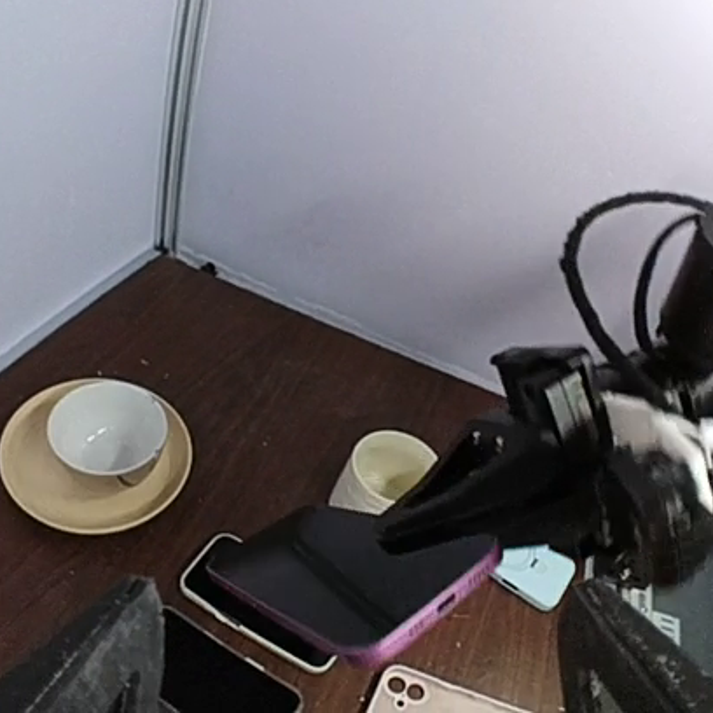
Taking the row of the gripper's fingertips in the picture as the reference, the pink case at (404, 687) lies below it.
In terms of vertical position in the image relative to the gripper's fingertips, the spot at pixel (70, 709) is further down.
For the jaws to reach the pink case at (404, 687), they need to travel 1.5 inches to the right, 15.3 inches down and 8.0 inches forward.
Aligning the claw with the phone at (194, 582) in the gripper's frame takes 5.7 inches to the left and 12.7 inches down.
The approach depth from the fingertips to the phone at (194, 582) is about 10.4 inches.
